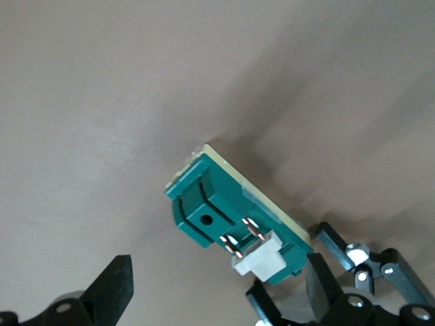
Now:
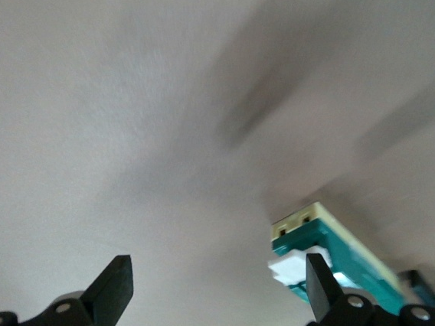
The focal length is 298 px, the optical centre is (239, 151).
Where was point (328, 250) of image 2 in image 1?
[209, 179]
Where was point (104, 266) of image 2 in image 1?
[13, 253]
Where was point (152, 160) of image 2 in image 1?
[46, 111]
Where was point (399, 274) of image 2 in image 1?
[310, 229]
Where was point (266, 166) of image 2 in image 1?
[151, 107]
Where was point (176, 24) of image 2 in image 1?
out of view
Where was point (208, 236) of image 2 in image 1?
[113, 200]
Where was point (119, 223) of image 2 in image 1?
[23, 193]
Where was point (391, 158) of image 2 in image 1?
[261, 87]
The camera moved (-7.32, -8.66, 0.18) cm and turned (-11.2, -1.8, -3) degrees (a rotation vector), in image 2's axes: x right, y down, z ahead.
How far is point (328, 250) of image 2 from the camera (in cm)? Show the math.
In image 1: (209, 179)
Lens distortion: small
Without the rotation = (209, 179) rotated by (11.2, 1.8, 3) degrees = (219, 119)
Shift in y = 119 − 250 = -131 px
Pixels from centre = 119 − 151 = -32 px
Depth = (focal length × move down − pixels from centre × move ahead) / shift = (298 × (-8.66) − (-32) × 0.18) / (-131) = (-2580.68 − (-5.76)) / (-131) = -2574.92 / (-131) = 19.7 cm
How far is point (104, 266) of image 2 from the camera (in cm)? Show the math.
In image 1: (13, 253)
Lens distortion: small
Without the rotation = (13, 253) rotated by (11.2, 1.8, 3) degrees = (33, 179)
Shift in y = 179 − 266 = -87 px
Pixels from centre = 179 − 151 = 28 px
Depth = (focal length × move down − pixels from centre × move ahead) / shift = (298 × (-8.66) − 28 × 0.18) / (-87) = (-2580.68 − 5.04) / (-87) = -2585.72 / (-87) = 29.7 cm
